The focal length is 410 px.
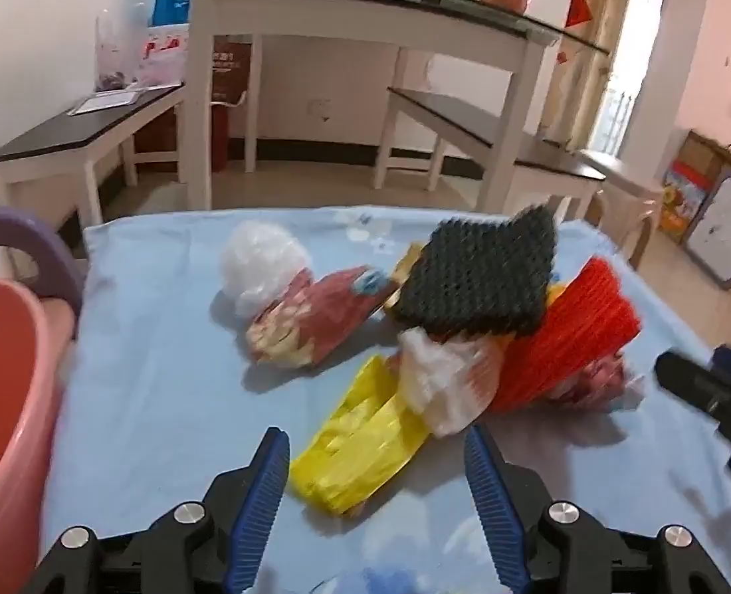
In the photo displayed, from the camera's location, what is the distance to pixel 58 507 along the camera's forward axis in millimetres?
123

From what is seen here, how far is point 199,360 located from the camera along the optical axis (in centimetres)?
22.2

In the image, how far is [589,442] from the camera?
209mm

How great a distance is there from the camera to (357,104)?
1777 millimetres

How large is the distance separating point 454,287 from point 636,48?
3628 mm

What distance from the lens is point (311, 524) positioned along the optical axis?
0.157 meters

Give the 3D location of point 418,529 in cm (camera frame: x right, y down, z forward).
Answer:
(2.4, 10.4, 16.2)

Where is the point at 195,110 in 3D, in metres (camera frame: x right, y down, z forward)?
(-0.301, -0.335, 0.629)

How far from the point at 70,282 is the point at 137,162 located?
1240mm

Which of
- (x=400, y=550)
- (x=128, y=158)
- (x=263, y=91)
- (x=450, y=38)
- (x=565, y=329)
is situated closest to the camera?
(x=400, y=550)

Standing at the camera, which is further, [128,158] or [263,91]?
[263,91]

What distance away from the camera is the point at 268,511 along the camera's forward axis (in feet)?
0.300

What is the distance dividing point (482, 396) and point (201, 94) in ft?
2.243

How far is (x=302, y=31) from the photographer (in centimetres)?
58.0

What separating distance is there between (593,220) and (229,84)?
1.463 m

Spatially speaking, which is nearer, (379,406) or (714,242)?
(379,406)

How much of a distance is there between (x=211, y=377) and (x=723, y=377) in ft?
0.840

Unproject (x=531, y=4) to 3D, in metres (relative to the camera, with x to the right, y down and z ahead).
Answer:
(0.794, -1.465, 1.515)

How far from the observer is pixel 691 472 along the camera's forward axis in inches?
7.46

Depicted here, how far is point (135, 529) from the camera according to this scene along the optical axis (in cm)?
13.3

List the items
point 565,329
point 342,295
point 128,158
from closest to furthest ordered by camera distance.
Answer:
point 565,329
point 342,295
point 128,158

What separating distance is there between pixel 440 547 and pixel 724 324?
86.11 inches

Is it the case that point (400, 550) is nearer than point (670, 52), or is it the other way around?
point (400, 550)
